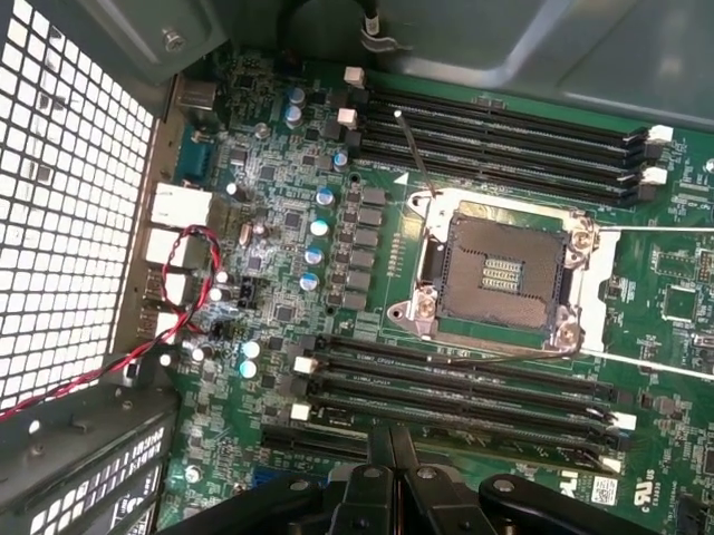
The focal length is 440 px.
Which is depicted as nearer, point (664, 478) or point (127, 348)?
point (127, 348)

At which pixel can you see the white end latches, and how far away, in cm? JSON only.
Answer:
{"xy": [624, 421], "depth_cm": 19.8}

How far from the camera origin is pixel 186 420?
0.21m

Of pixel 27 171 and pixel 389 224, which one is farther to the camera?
pixel 389 224

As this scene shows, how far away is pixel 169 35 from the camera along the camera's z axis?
149mm

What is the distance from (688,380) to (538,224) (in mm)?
108

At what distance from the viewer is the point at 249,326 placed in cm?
21.6

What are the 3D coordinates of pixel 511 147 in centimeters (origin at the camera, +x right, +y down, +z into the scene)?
(7.8, -6.3, 22.0)

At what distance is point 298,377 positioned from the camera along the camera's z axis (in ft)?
0.65

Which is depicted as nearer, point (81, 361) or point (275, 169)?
point (81, 361)

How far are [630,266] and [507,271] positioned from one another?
64 mm

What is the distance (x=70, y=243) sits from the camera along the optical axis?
5.59 inches

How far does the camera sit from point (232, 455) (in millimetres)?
212

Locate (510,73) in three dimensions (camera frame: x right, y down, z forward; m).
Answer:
(0.074, -0.096, 0.210)

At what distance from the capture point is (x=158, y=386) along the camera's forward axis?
21.3cm

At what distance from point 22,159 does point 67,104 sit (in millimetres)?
24

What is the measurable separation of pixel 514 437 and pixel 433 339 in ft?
0.20

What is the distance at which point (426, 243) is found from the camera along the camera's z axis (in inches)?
8.55

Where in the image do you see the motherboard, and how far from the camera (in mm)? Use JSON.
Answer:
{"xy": [279, 223], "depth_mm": 218}
